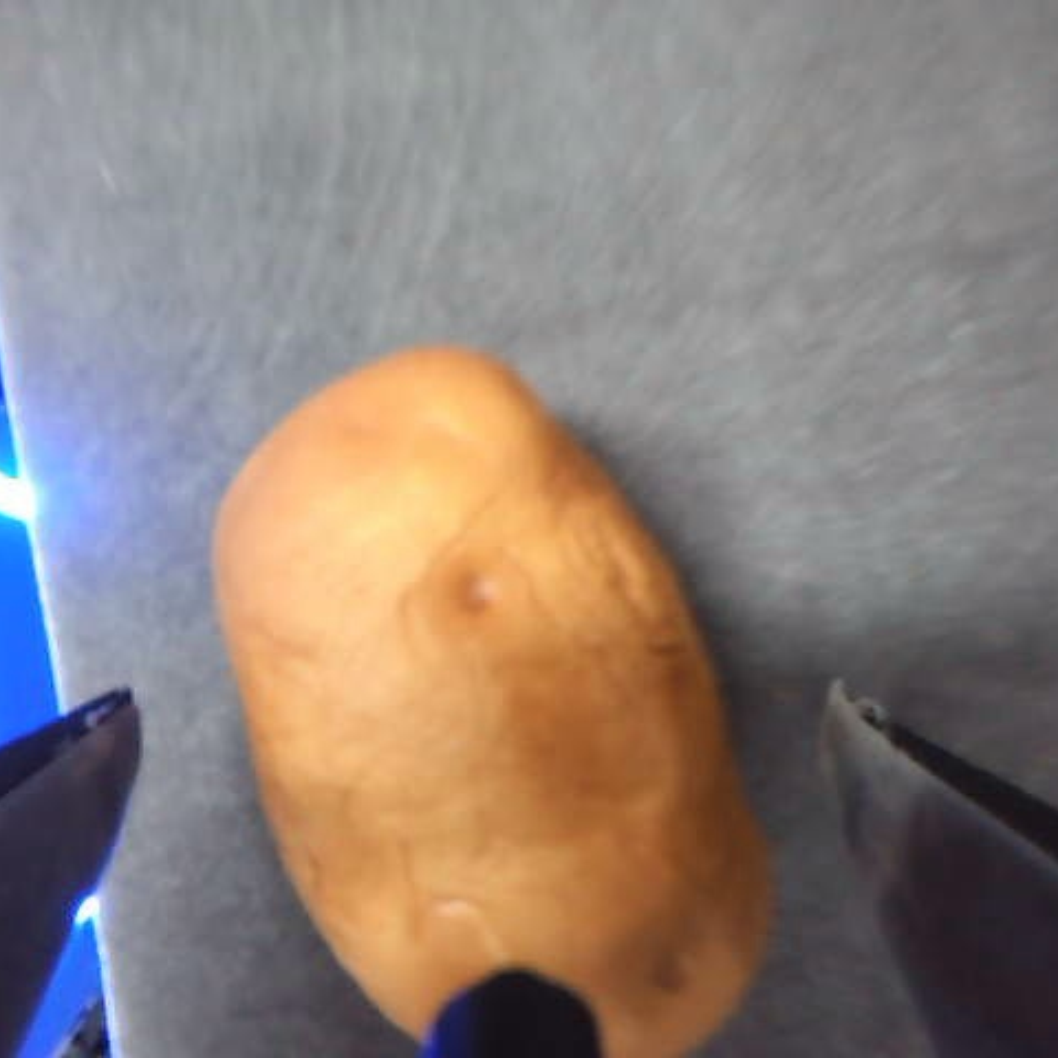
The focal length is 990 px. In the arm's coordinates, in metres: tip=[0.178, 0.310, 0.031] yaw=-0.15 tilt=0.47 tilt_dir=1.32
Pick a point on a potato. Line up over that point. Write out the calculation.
Potato: pixel (497, 770)
Going straight down, the gripper lands at: (501, 717)
Error right in the image ≈ -0.002 m
Error up in the image ≈ -0.003 m
Image right, in the arm's axes = (cos(yaw), sin(yaw)) = (cos(-0.15), sin(-0.15)) = (0.989, -0.149)
Image up, in the arm's axes = (-sin(yaw), cos(yaw)) = (0.149, 0.989)
Move = error right × image right + error up × image up = -0.002 × (0.989, -0.149) + (-0.003) × (0.149, 0.989) = (-0.002, -0.003) m
Target = tip + move = (0.178, 0.310) + (-0.002, -0.003) = (0.176, 0.307) m
Distance to move = √((-0.002)² + (-0.003)²) = 0.004 m
Lined up before the move (within 0.02 m)? 0.004 < 0.02, so yes
